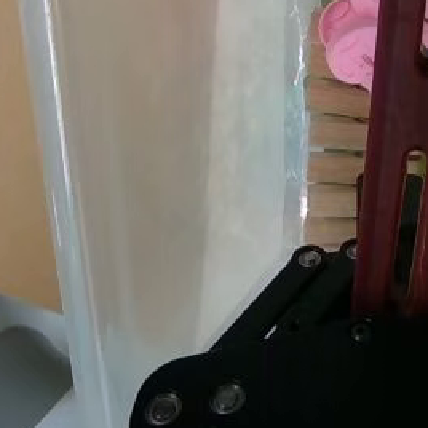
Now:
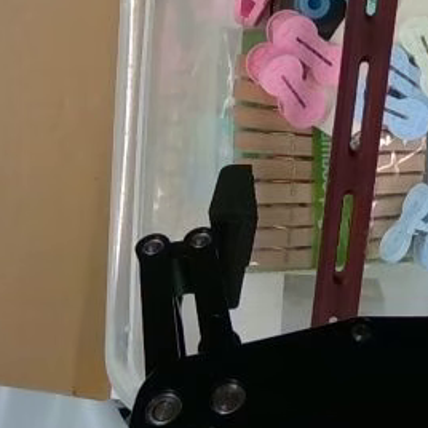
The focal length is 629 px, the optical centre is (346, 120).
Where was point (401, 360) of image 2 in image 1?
on the gripper
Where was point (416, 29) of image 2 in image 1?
out of view
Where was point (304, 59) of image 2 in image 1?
hidden
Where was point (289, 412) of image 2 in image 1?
on the gripper
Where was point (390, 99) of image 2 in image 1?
out of view
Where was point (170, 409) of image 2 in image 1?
on the gripper
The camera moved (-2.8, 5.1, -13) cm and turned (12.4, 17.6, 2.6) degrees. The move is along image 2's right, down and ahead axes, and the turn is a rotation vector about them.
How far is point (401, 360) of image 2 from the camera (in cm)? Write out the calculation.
Match in image 1: it moves with the camera, so can't triangulate
Estimated depth ≈ 11.6 cm
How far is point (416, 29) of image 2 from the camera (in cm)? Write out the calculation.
Match in image 1: out of view, so can't triangulate
Estimated depth ≈ 36.9 cm
